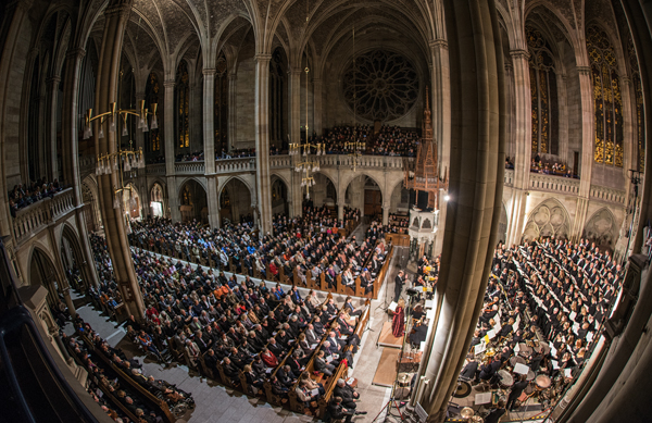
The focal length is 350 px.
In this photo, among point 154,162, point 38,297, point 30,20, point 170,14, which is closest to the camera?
point 38,297

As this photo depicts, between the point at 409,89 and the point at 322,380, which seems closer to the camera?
the point at 322,380

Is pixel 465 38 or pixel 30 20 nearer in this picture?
pixel 465 38

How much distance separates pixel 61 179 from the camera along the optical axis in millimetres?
16078

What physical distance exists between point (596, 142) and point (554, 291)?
9036mm

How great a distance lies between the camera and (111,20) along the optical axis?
1116cm

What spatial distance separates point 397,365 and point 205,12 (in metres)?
20.7

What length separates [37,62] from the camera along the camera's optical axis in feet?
49.4

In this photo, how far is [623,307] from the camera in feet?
13.2

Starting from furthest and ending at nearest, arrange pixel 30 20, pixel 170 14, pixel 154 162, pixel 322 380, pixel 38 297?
pixel 154 162, pixel 170 14, pixel 30 20, pixel 322 380, pixel 38 297

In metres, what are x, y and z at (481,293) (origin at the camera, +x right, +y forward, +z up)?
(2.80, 6.32, -1.47)

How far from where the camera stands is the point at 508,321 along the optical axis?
10.2 meters

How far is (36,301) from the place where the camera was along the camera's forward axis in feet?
11.2

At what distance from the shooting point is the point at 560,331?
9820 mm

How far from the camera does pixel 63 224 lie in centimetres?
1388

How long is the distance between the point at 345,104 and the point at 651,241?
27594 millimetres

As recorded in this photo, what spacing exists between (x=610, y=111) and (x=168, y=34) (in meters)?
24.4

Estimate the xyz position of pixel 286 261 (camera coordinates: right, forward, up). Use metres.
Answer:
(-1.82, 16.11, -2.29)

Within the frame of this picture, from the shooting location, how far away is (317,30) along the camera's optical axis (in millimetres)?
25172

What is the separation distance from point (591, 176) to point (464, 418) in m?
14.3

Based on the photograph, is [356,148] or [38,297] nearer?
[38,297]

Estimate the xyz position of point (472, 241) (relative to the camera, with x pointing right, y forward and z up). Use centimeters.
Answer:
(248, 596, -52)

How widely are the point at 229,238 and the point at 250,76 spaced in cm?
1314
